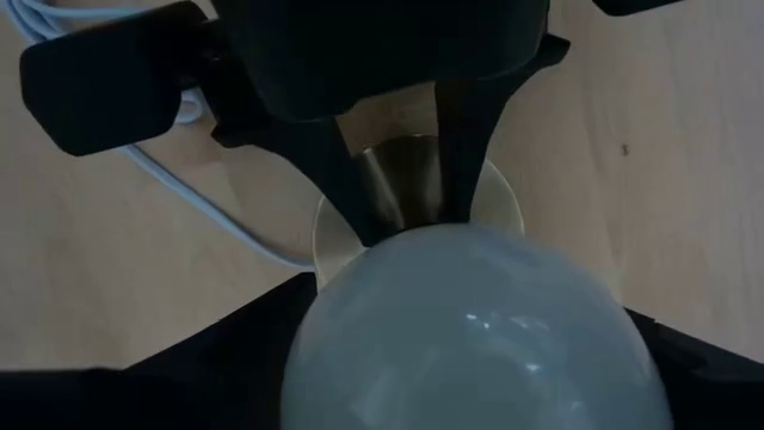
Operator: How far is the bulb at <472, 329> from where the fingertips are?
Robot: About 47 mm straight-line.
